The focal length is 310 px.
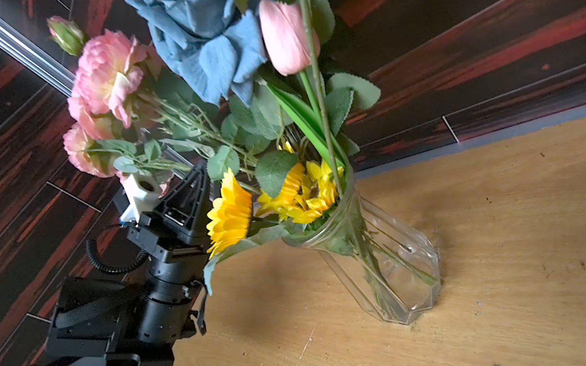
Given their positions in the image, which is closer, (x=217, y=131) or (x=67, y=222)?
(x=217, y=131)

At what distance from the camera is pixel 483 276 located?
306 millimetres

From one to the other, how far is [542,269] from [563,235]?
0.040 m

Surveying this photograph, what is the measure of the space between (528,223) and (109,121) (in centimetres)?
44.2

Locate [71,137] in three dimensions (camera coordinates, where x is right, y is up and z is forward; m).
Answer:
(-0.224, 0.040, 0.353)

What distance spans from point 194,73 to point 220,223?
11.3cm

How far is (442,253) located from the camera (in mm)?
360

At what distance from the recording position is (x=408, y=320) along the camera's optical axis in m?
0.329

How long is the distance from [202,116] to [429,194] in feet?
1.047

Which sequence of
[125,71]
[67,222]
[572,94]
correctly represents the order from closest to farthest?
[125,71] < [572,94] < [67,222]

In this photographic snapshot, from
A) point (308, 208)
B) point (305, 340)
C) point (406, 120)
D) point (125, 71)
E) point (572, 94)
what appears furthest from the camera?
point (406, 120)

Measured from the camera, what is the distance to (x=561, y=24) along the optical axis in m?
0.304

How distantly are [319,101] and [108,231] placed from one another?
2.435ft

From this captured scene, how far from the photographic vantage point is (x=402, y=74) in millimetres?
425

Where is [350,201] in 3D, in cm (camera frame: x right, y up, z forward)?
(5.4, -1.7, 27.5)

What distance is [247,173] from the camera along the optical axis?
1.048 ft

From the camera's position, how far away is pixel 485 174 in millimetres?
382

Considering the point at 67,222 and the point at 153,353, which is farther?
the point at 67,222

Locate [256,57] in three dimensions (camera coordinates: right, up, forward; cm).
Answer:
(-2.4, 8.1, 23.0)

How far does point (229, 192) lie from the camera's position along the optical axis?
0.285 meters

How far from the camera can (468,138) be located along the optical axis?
1.514 feet

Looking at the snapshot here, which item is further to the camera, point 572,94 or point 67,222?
point 67,222

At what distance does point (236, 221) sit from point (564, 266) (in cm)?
30.9
